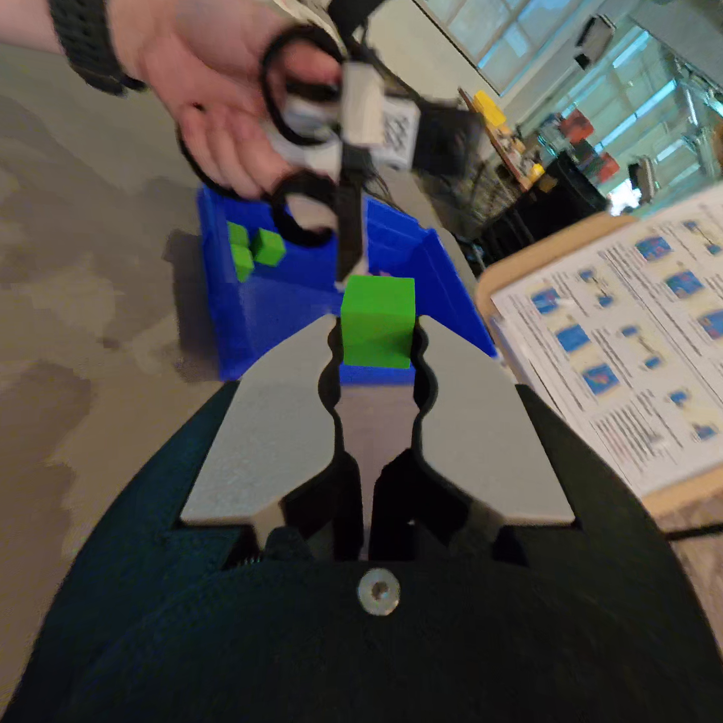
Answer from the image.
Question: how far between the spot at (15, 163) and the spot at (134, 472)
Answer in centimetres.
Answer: Around 26.8 cm

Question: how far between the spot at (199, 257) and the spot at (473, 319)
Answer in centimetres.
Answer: Around 31.4 cm

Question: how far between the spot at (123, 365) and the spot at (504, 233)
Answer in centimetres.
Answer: Around 230.0 cm

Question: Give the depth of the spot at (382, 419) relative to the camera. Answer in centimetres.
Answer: Around 39.9 cm

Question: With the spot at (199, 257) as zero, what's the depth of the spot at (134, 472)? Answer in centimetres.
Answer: Around -11.3 cm

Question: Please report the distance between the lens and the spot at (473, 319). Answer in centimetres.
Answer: Around 43.8 cm

